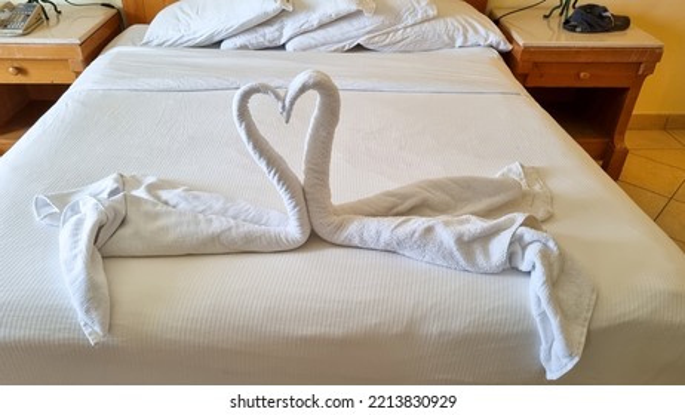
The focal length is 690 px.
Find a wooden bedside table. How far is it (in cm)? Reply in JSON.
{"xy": [581, 77], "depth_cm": 254.2}
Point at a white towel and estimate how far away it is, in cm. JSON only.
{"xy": [455, 228], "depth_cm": 137.0}
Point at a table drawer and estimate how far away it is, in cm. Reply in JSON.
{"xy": [583, 74], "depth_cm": 253.3}
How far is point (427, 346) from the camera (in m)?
1.296
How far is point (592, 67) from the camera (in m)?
2.523
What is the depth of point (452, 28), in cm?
244.3
